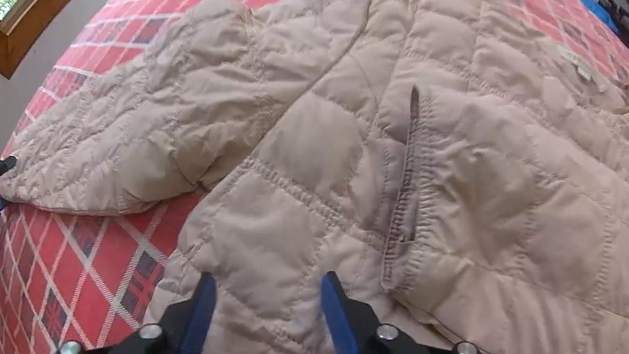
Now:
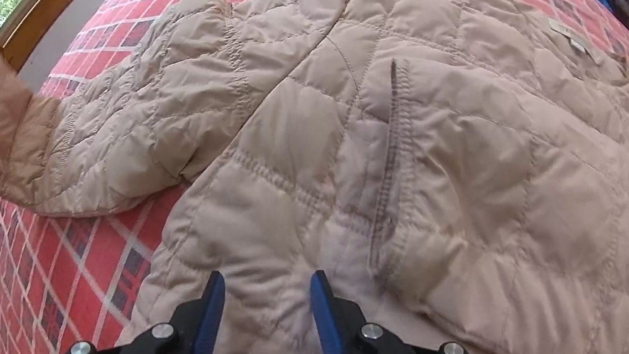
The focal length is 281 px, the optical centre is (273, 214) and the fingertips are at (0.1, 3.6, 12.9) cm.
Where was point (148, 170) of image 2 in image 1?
[166, 175]
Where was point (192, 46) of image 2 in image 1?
[214, 54]
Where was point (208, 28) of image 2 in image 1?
[230, 35]
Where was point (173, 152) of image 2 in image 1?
[193, 160]
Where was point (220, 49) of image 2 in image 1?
[241, 58]
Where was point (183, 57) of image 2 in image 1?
[204, 64]
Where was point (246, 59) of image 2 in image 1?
[268, 70]
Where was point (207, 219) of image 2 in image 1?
[224, 227]
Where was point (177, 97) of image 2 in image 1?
[200, 106]
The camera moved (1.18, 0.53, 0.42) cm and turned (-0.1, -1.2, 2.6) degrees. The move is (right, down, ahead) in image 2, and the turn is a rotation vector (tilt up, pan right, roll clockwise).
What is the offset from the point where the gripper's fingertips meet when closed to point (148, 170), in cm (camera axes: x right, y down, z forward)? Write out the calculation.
Match in image 1: (166, 175)
Lens distortion: too large to triangulate
Depth by eye ≈ 14.3 cm
Right of the camera ≈ -6.9 cm
Down from the camera ≈ -2.5 cm
Offset = (right, down, depth) − fingertips = (-6.9, -2.5, 14.3) − (0.1, 3.6, 12.9) = (-7.0, -6.1, 1.4) cm
Would the fingertips close on that exact spot? no
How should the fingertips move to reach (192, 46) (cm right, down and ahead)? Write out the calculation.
Match in image 1: (214, 54)
Lens distortion: too large to triangulate
Depth by eye ≈ 14.3 cm
Right of the camera ≈ -4.9 cm
Down from the camera ≈ -10.2 cm
Offset = (right, down, depth) − fingertips = (-4.9, -10.2, 14.3) − (0.1, 3.6, 12.9) = (-5.0, -13.8, 1.4) cm
Would the fingertips close on that exact spot? no
